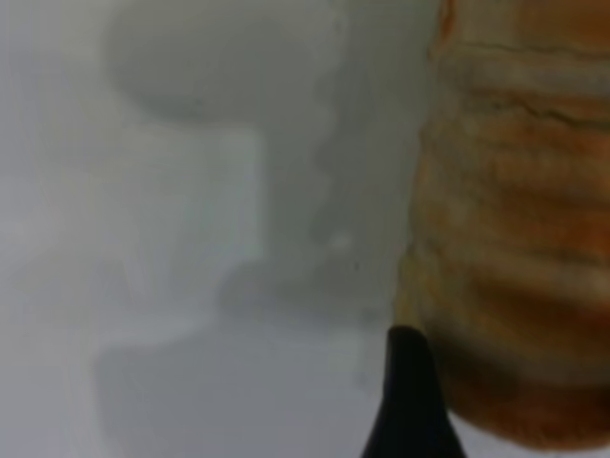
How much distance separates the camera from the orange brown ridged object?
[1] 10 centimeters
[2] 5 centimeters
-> [1] 10 centimeters
